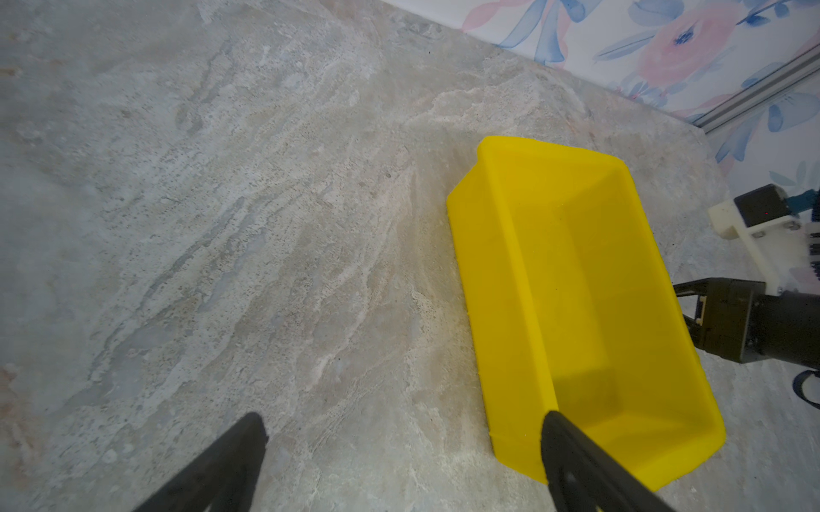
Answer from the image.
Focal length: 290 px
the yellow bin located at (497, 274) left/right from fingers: right 7 centimetres
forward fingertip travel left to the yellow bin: 12 centimetres
